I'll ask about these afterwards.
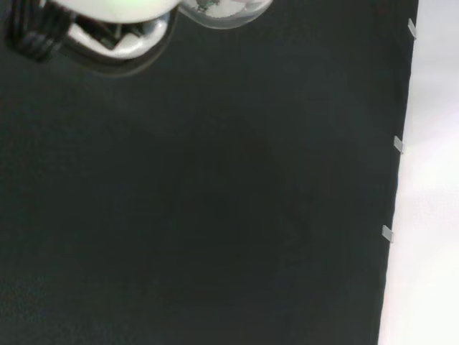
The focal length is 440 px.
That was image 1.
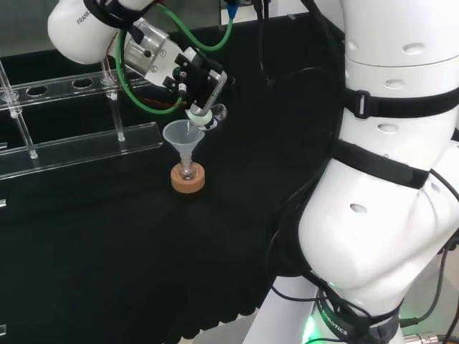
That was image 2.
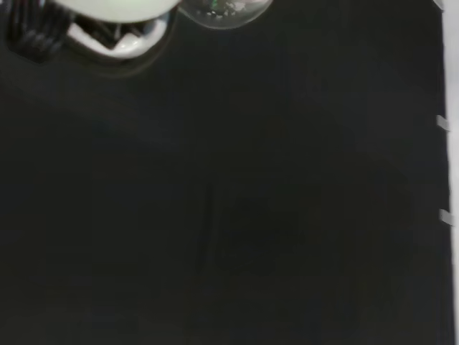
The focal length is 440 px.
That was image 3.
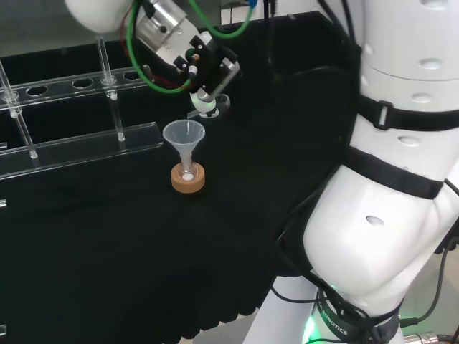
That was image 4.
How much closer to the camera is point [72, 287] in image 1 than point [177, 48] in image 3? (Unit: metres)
0.094 m
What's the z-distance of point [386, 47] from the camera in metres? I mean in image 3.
approx. 0.677 m
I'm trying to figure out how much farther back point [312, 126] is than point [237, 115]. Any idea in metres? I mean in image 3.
approx. 0.080 m
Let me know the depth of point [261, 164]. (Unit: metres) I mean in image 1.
approx. 0.484 m
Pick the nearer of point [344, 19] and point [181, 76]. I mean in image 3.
point [181, 76]
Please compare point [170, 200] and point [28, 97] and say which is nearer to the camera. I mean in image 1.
point [28, 97]
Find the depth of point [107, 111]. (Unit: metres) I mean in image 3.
approx. 0.346 m
